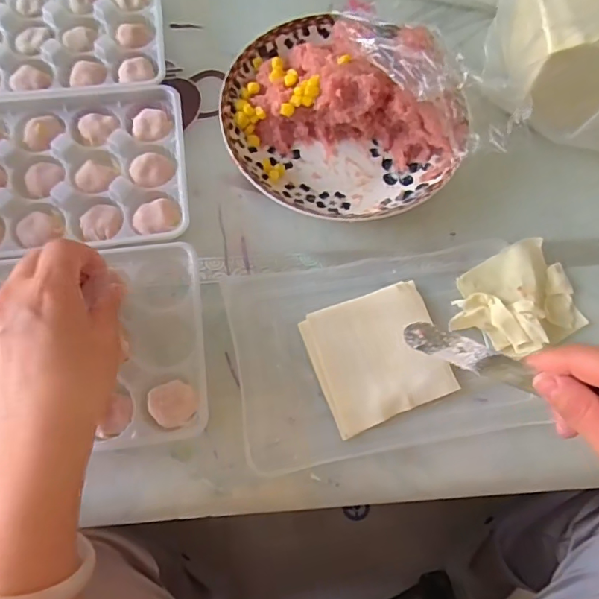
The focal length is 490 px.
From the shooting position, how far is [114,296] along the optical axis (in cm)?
32.8

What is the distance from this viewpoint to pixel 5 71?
0.42 meters

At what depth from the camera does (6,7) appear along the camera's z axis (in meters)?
0.43

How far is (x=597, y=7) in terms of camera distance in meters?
0.35

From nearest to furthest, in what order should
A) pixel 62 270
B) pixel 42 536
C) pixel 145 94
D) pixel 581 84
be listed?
pixel 42 536 → pixel 62 270 → pixel 581 84 → pixel 145 94

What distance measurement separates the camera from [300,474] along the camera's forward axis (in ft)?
1.10

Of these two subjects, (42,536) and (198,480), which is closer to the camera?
(42,536)

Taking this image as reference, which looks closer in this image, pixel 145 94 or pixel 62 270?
pixel 62 270

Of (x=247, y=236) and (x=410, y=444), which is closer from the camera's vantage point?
(x=410, y=444)

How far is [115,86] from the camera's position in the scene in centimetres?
41.3

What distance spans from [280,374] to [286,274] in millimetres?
79

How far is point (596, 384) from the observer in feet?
0.83

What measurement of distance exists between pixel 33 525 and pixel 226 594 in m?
0.52

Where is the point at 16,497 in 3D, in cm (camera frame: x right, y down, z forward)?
(-13.7, 9.6, 24.0)

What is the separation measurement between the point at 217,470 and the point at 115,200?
214 mm

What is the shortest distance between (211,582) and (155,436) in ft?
1.49

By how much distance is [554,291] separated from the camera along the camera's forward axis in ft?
1.25

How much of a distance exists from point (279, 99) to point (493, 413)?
0.28m

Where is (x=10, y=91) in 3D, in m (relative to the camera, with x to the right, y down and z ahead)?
(-0.239, -0.172, 0.408)

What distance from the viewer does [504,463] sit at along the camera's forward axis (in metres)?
0.34

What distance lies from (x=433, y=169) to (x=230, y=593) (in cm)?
60.8

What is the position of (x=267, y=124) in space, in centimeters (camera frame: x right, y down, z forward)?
(-2.6, -14.4, 40.6)

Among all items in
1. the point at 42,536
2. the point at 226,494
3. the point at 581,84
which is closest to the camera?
the point at 42,536
